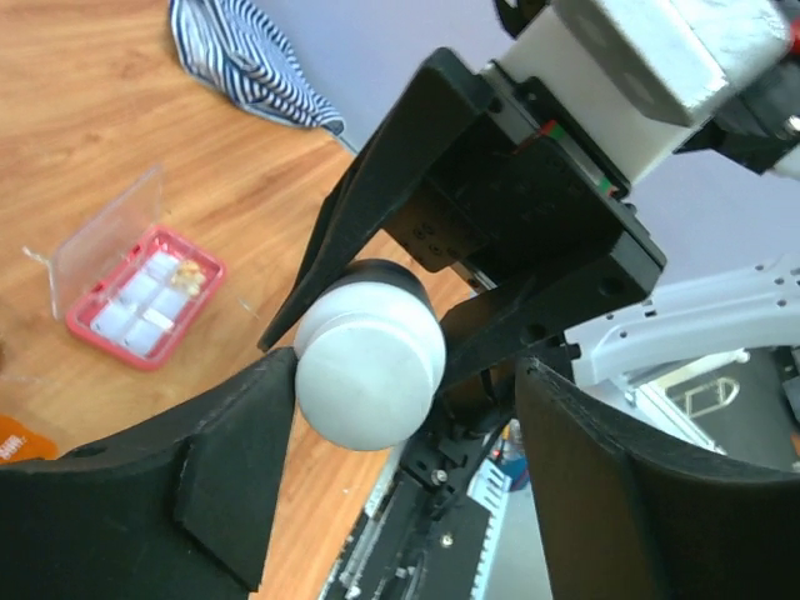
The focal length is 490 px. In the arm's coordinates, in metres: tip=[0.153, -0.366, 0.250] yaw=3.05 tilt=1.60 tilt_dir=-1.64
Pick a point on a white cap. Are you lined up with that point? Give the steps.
White cap: at (368, 343)
Spot straight below the gripper: (405, 365)
Error right in the picture: about -0.017 m
Error up in the picture: about -0.007 m (measured in the arm's xy plane; from this camera angle, the point appears above the landing spot)
Picture right, in the arm's axes = (cos(yaw), sin(yaw)) = (cos(3.05), sin(3.05)) = (-0.996, 0.091)
Picture up, in the arm's axes = (-sin(yaw), cos(yaw)) = (-0.091, -0.996)
Move = error right * picture right + error up * picture up = -0.017 * (-0.996, 0.091) + (-0.007) * (-0.091, -0.996) = (0.018, 0.005) m
Target = tip + move = (0.153, -0.366) + (0.018, 0.005) = (0.171, -0.361) m
Length of the move = sqrt(0.018^2 + 0.005^2) = 0.019 m
Lined up (within 0.02 m)? 0.019 < 0.02, so yes
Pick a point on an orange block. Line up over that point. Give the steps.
Orange block: at (20, 444)
Spot straight below the gripper: (405, 365)
Error right in the picture: about -0.105 m
Error up in the picture: about 0.026 m (measured in the arm's xy plane; from this camera angle, the point appears below the landing spot)
Picture right, in the arm's axes = (cos(yaw), sin(yaw)) = (cos(3.05), sin(3.05)) = (-0.996, 0.091)
Picture up, in the arm's axes = (-sin(yaw), cos(yaw)) = (-0.091, -0.996)
Move = error right * picture right + error up * picture up = -0.105 * (-0.996, 0.091) + 0.026 * (-0.091, -0.996) = (0.102, -0.035) m
Target = tip + move = (0.153, -0.366) + (0.102, -0.035) = (0.255, -0.401) m
Length of the move = sqrt(0.102^2 + (-0.035)^2) = 0.108 m
Lined up before the move (within 0.02 m)? 0.108 >= 0.02, so no
